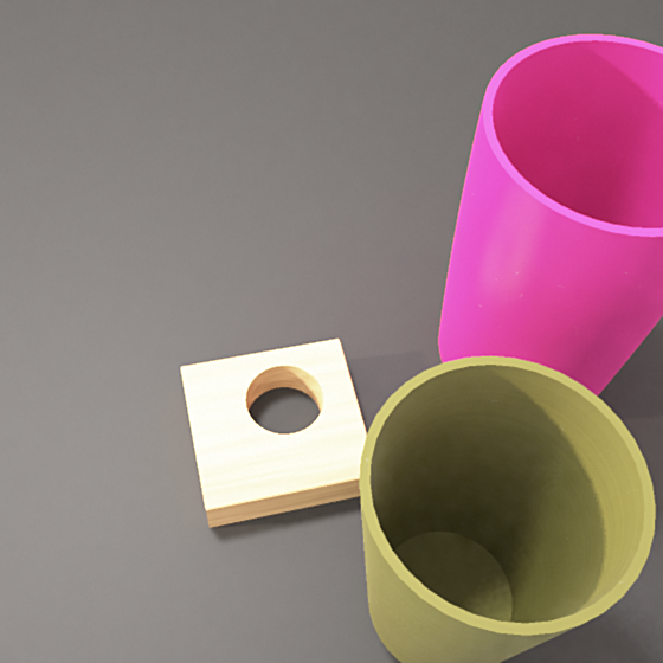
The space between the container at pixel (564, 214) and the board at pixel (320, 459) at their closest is 4.5cm.
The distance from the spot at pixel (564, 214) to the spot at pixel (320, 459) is 14.1cm.
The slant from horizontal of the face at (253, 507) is 90°.
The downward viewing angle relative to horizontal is 57°.
